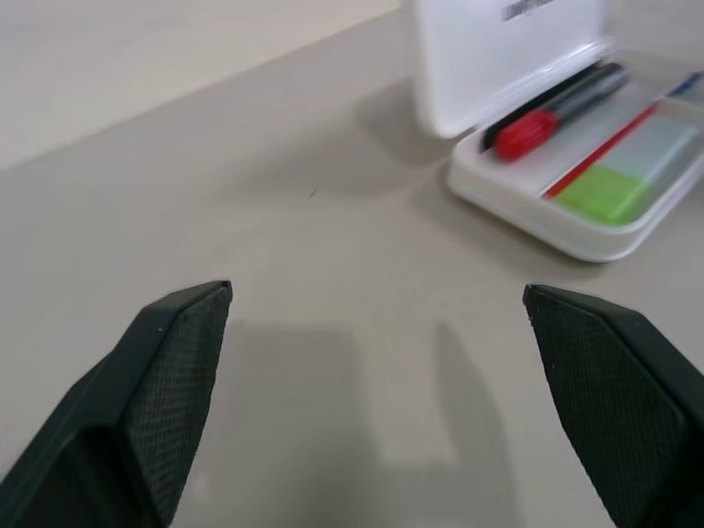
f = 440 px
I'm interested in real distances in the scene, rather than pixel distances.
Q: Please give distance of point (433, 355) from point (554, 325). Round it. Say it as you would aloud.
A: Six centimetres
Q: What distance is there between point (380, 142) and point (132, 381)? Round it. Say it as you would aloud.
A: Twenty-two centimetres
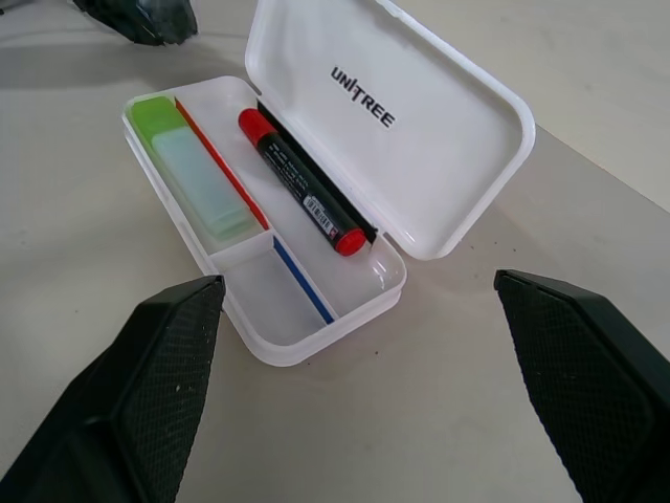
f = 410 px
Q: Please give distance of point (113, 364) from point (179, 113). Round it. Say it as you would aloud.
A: Twenty-five centimetres
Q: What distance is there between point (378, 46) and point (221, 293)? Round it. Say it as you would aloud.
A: Eighteen centimetres
